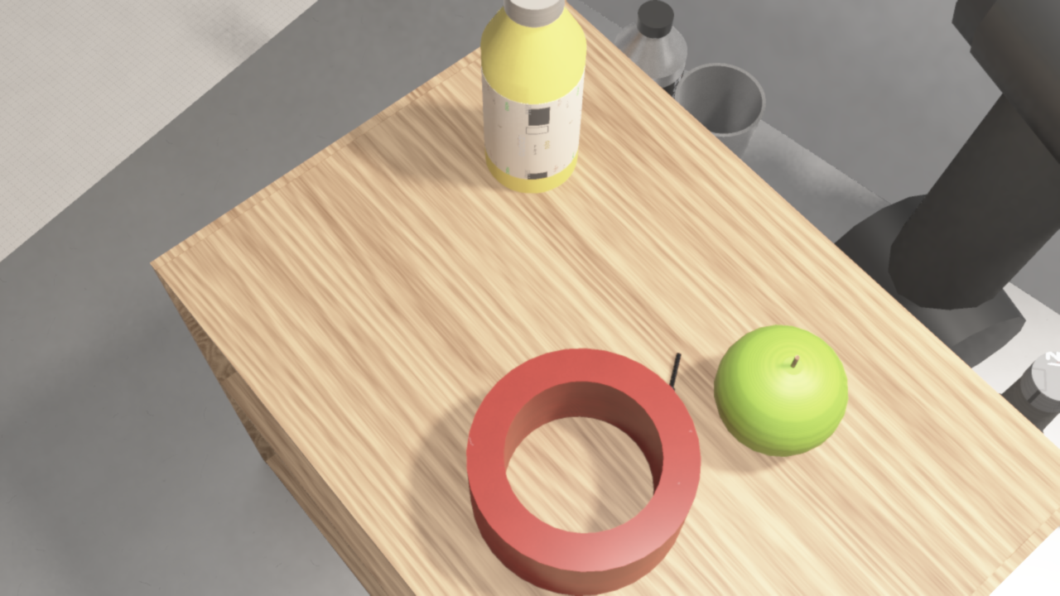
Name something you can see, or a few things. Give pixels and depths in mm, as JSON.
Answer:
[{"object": "bottle", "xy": [532, 93], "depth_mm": 599}]

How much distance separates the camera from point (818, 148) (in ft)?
4.075

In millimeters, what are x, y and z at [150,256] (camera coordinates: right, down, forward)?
(-333, -37, 1033)

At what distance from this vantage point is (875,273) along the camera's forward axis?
0.827m

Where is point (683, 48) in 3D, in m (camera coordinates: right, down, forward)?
(0.131, -0.213, 1.007)

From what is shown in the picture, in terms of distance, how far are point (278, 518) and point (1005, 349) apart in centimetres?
61.9

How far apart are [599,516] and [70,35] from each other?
1752 mm

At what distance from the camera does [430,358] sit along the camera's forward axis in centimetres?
63.5

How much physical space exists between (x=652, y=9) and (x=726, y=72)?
84 millimetres

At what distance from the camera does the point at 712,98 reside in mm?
1029

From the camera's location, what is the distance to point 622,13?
130.9 centimetres

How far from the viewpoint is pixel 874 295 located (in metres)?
0.654

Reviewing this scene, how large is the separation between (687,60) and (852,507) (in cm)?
78.0

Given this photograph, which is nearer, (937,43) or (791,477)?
(791,477)

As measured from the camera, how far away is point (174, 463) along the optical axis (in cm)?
94.7

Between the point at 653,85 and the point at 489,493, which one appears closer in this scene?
the point at 489,493

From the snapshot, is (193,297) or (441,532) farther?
(193,297)

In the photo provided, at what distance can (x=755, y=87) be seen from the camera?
0.989 metres
